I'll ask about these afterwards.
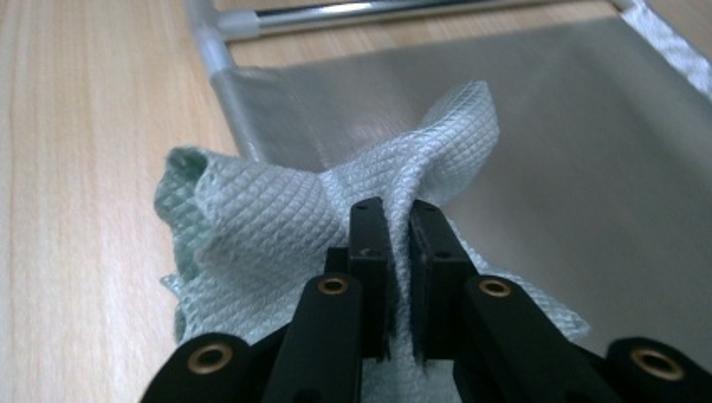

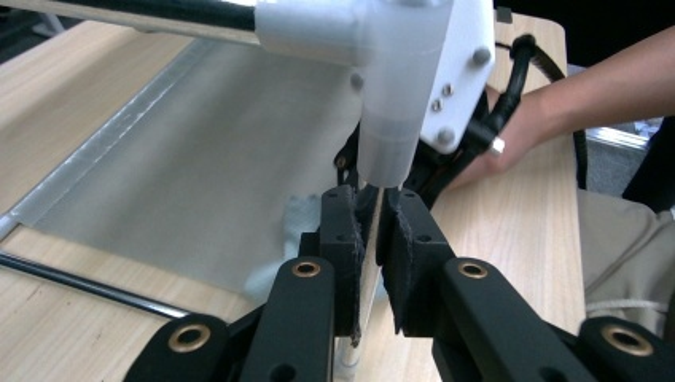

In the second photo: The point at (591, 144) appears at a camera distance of 125 cm.
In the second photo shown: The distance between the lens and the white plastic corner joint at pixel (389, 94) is 7 cm.
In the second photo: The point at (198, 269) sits 24 cm from the camera.
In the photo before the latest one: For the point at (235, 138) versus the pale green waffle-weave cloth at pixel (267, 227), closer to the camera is the pale green waffle-weave cloth at pixel (267, 227).
